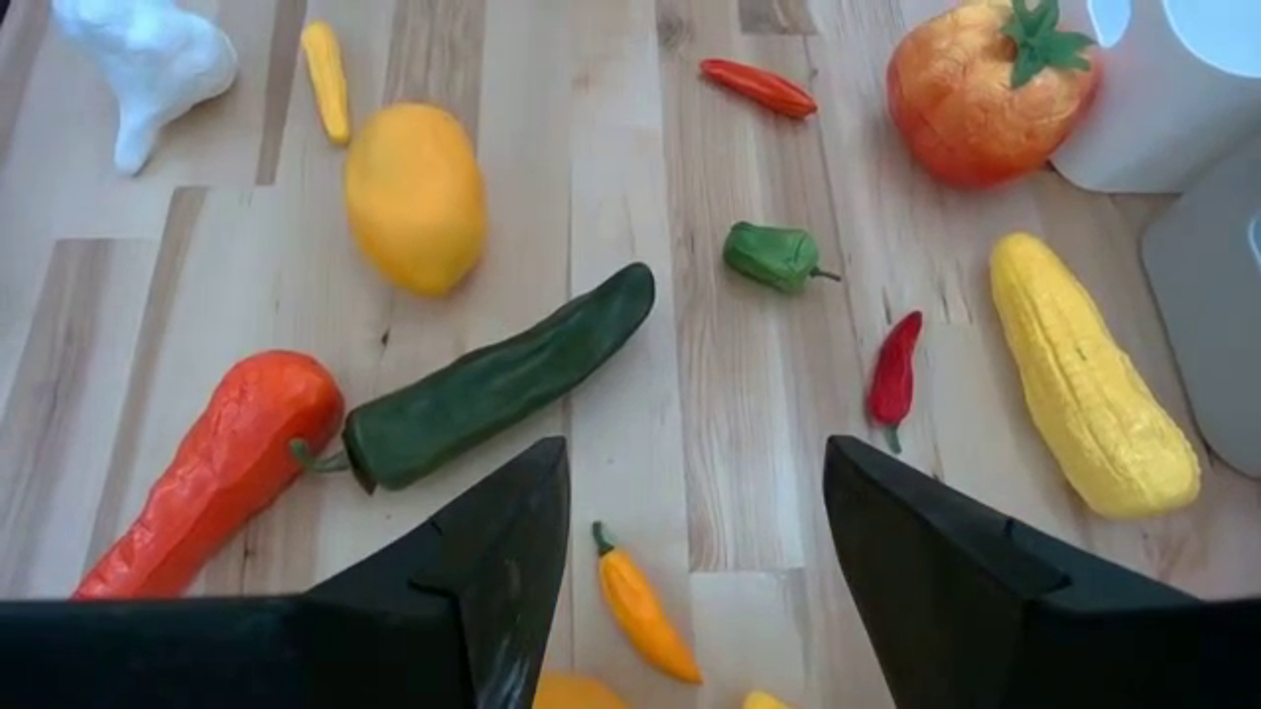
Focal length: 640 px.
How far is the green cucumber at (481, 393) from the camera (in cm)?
23.9
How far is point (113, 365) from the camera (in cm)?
25.4
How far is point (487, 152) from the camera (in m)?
0.297
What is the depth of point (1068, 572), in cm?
6.2
